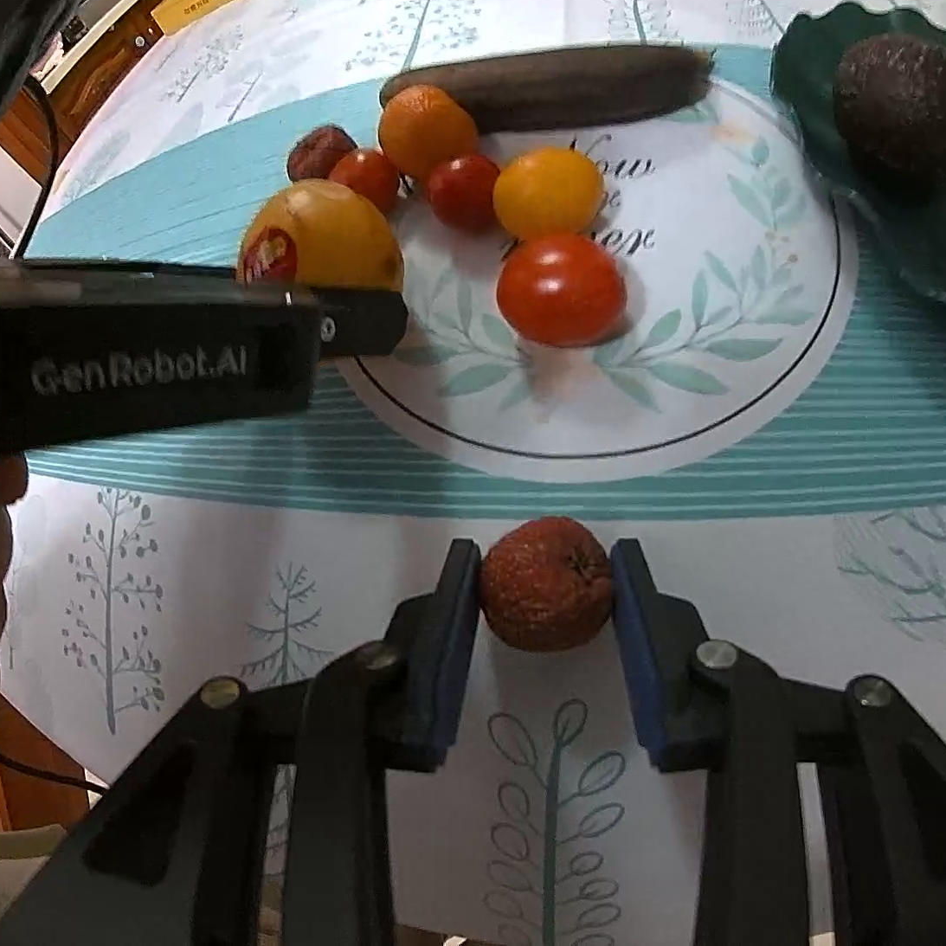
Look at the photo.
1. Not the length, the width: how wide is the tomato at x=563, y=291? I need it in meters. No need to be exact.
About 0.04 meters across.
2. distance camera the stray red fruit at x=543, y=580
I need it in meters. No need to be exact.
Estimated at 0.10 meters.
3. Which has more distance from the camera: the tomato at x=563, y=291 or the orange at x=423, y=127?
That would be the orange.
